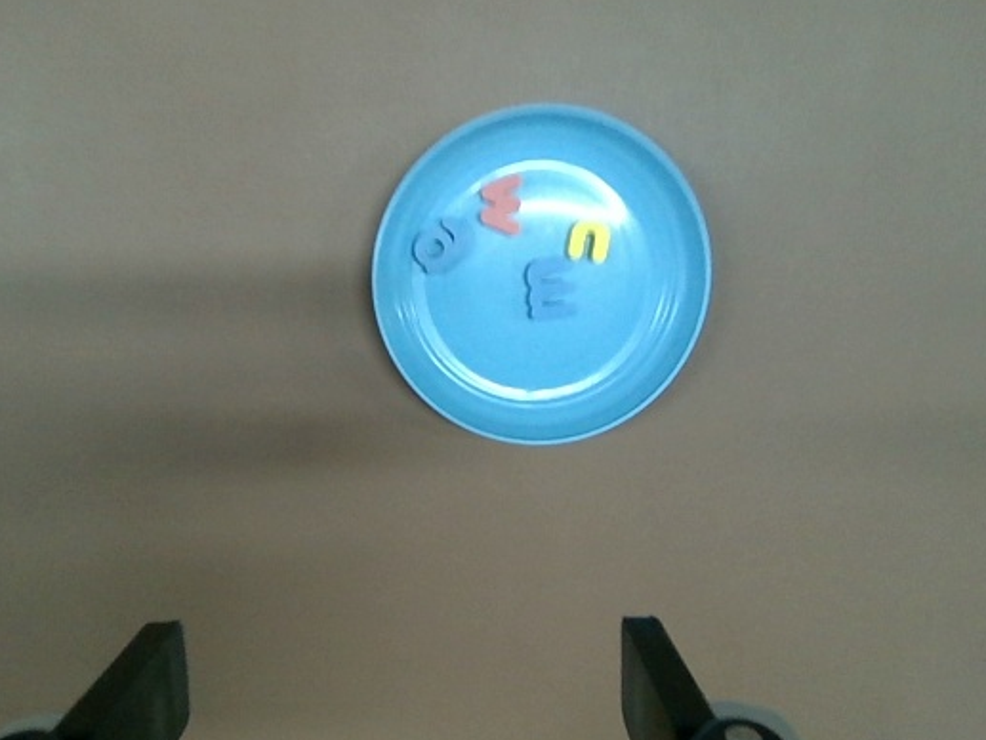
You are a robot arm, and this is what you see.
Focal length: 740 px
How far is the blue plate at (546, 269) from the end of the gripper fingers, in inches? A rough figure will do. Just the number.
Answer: 12
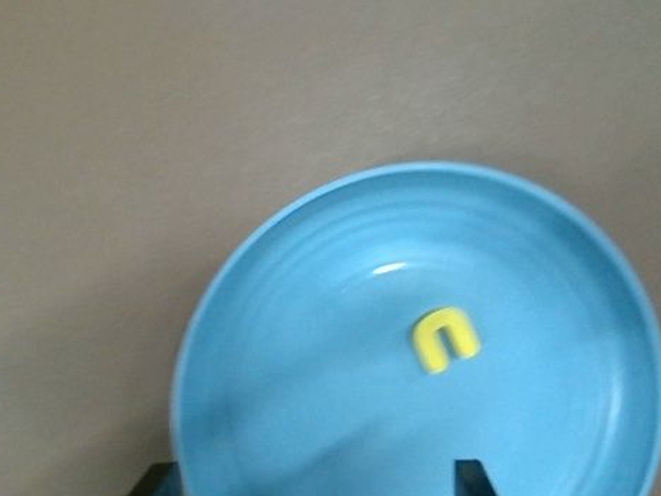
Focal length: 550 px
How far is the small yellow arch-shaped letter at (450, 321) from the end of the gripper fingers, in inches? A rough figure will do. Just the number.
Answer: 4
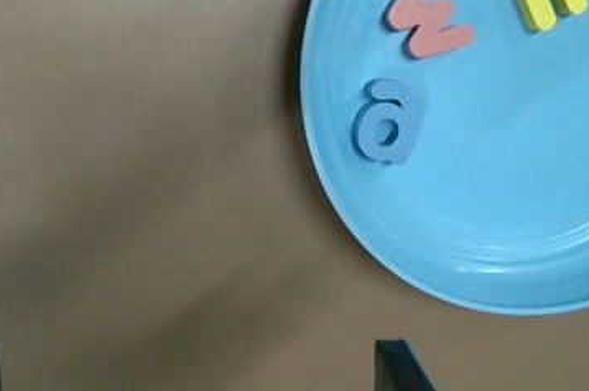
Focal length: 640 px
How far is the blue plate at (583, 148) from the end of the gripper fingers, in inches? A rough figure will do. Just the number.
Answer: 8
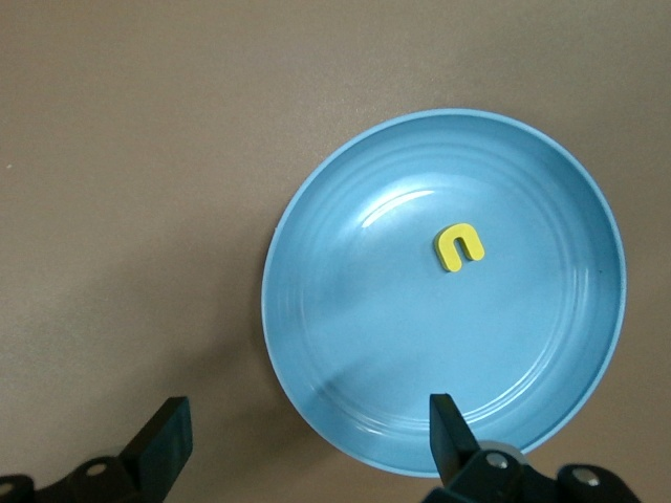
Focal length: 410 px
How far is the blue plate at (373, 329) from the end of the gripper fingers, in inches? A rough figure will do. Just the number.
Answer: 3
